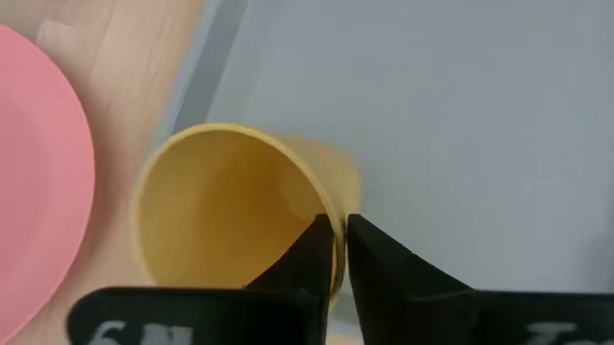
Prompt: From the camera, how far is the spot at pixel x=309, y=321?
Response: Approximately 4.0 cm.

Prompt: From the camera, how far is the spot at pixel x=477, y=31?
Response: Approximately 22.6 cm.

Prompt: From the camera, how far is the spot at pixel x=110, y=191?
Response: Approximately 21.2 cm.

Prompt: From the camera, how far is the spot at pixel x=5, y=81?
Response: Approximately 21.5 cm.

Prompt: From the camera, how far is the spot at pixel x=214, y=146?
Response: Approximately 12.0 cm.

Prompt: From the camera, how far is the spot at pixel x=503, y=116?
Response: Approximately 22.0 cm.

